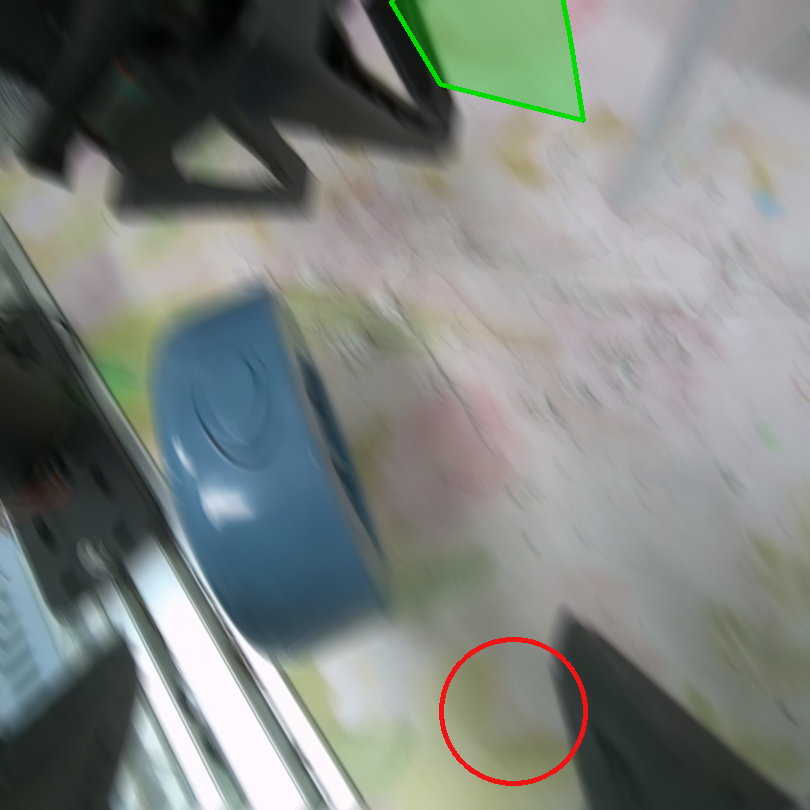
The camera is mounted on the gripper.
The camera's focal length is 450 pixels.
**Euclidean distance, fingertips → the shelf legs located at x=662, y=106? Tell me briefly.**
The shelf legs located at x=662, y=106 is 22.9 cm away.

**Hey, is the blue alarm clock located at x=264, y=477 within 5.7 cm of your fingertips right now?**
yes

